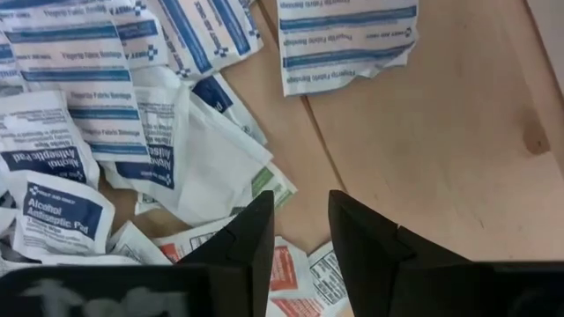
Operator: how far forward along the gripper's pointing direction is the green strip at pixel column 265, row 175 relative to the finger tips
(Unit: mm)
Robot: 26 millimetres
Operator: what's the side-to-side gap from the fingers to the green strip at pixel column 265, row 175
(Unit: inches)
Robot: 0.7 inches to the left
